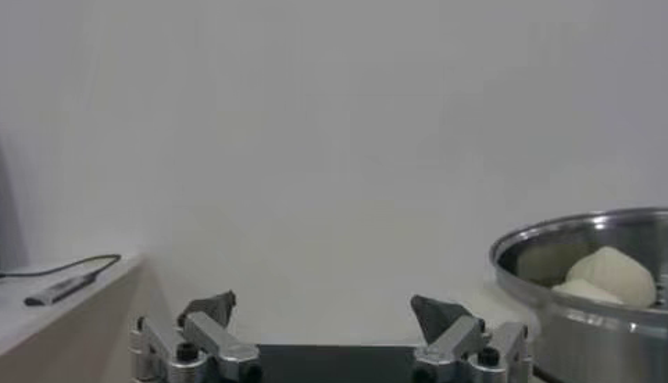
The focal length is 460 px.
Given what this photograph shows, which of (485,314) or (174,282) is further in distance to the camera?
(174,282)

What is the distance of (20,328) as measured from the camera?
451mm

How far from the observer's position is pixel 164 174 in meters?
0.729

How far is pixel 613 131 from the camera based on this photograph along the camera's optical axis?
70.2cm

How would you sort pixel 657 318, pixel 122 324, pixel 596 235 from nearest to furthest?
pixel 657 318 → pixel 596 235 → pixel 122 324

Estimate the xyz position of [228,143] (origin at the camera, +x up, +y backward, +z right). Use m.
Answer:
(0.076, -0.721, -0.169)

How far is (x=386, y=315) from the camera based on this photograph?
74.5cm

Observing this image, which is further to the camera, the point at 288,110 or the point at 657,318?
the point at 288,110

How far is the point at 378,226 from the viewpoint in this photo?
730mm

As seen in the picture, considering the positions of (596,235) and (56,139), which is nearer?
(596,235)

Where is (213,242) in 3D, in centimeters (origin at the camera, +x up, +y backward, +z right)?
(-8.3, -73.7, -19.8)

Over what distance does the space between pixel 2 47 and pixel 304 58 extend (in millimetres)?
505

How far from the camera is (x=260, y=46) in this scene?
27.75 inches

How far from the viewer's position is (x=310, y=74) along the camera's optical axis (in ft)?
2.321

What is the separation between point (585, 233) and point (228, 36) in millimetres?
558

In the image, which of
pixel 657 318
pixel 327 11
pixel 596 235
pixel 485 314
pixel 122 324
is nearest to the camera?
pixel 657 318

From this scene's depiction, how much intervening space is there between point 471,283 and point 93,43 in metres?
0.717

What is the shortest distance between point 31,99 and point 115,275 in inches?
13.46

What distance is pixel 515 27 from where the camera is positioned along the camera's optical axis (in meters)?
0.692

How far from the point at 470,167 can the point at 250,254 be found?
37.3cm

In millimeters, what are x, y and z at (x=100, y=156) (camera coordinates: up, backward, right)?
(58, -729, -384)

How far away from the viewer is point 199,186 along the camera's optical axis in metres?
0.729

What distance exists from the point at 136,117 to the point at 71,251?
255 mm
